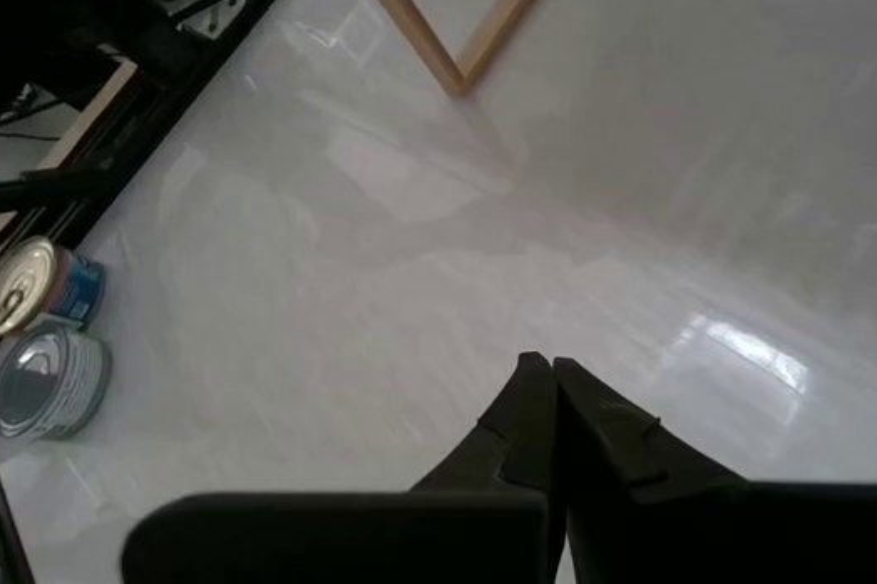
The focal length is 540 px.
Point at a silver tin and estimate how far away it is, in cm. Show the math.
Position in the image: (51, 382)
Opposite edges: (30, 437), (70, 330)
Apparent size = sqrt((70 - 30)^2 + (437 - 330)^2) = 114 px
Actual size ≈ 7.8 cm
Depth = focal length * actual size / apparent size = 540 * 7.8 / 114 = 36.9 cm
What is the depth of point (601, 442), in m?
0.069
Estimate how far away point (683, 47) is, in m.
0.319
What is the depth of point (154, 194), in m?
0.482
